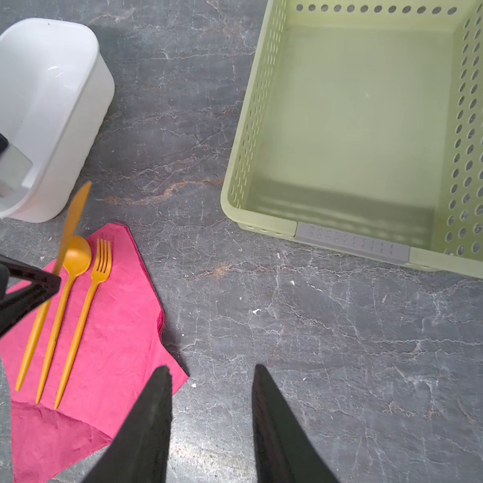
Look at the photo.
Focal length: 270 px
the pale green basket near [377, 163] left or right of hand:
right
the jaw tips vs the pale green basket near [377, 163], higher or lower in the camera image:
lower
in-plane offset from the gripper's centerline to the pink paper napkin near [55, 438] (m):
0.157 left, then 0.216 down
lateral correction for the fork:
left
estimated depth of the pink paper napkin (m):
0.278
